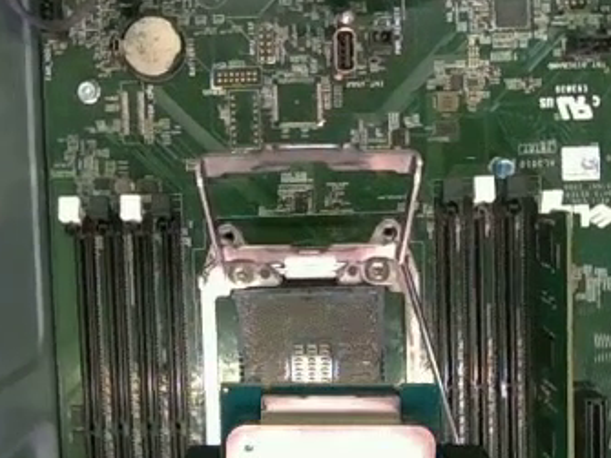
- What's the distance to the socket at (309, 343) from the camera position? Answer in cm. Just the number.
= 25.4
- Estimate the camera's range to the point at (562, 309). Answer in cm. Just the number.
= 22.8
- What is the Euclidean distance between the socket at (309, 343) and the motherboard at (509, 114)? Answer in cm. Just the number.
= 10.6
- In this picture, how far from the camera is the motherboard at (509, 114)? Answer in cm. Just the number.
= 25.1
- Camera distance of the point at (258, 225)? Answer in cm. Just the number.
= 25.6
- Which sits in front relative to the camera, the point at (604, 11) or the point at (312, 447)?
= point at (312, 447)
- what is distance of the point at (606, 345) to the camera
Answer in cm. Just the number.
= 25.9
